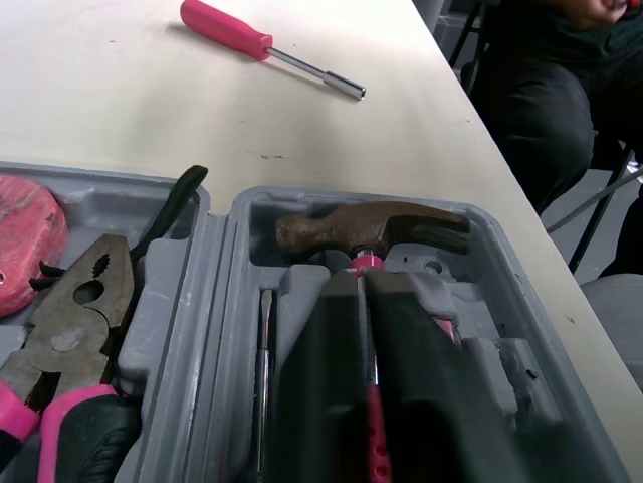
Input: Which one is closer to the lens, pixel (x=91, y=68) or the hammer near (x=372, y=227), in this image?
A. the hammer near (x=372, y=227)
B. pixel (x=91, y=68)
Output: A
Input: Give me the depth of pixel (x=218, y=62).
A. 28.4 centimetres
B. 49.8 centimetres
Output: A
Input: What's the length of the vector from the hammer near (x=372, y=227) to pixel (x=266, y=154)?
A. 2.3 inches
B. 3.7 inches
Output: B
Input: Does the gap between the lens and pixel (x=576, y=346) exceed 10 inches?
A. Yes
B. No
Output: B
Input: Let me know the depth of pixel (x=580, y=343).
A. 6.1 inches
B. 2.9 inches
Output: A
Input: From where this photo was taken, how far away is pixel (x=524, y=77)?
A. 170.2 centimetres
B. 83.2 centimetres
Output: B
